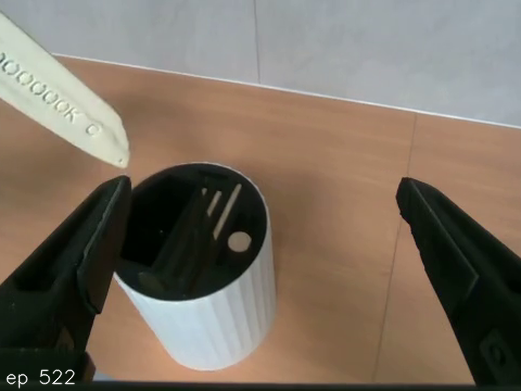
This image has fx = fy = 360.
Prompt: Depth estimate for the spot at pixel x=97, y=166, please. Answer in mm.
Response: about 660 mm

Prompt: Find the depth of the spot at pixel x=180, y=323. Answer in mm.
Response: about 301 mm

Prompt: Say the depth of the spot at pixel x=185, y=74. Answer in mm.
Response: about 835 mm

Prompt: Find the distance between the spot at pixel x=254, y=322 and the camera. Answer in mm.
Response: about 372 mm

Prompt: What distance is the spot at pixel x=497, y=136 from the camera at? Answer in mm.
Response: about 648 mm

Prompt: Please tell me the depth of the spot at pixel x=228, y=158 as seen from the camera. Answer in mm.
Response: about 644 mm

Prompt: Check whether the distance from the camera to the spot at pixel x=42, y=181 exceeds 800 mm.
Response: no

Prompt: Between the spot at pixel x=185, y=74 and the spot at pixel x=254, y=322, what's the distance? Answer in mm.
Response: about 649 mm

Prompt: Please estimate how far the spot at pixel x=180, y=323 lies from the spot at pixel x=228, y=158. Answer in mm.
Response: about 386 mm

